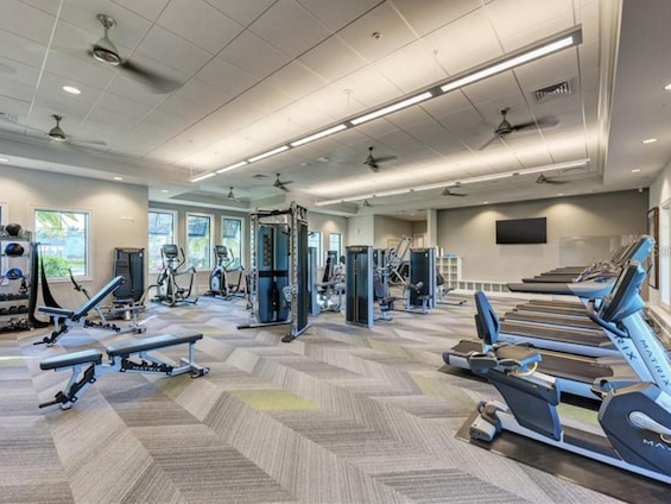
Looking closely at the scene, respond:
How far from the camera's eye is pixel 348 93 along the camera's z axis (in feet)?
14.3

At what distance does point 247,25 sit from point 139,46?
1.20m

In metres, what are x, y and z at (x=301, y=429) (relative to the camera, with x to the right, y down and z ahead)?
(-0.27, 1.39, 2.61)

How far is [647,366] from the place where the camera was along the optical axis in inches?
80.9

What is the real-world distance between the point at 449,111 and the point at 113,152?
641cm

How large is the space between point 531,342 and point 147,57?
18.6 feet

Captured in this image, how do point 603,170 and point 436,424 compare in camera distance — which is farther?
point 603,170

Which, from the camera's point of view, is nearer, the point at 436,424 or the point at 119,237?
the point at 436,424

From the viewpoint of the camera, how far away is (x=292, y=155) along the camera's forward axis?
698 cm

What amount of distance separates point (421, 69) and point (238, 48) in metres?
2.00

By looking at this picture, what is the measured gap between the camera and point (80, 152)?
6505 millimetres

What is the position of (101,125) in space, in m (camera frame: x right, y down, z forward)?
(-3.77, -2.04, 5.40)

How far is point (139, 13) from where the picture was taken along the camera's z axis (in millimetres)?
2914

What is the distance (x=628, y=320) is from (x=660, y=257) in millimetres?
6275

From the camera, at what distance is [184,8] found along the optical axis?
2.86 m

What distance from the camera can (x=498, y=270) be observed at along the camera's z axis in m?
11.2

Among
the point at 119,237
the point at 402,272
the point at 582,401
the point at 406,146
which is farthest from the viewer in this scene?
the point at 402,272

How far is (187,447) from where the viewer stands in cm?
236

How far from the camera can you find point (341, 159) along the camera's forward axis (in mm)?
7347

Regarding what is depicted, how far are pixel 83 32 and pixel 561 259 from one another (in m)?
11.7

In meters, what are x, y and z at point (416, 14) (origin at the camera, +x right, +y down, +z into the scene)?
(0.71, -2.07, 2.91)

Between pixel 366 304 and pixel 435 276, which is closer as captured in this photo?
pixel 366 304

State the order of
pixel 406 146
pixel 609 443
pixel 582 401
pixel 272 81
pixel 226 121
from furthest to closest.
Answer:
pixel 406 146, pixel 226 121, pixel 272 81, pixel 582 401, pixel 609 443
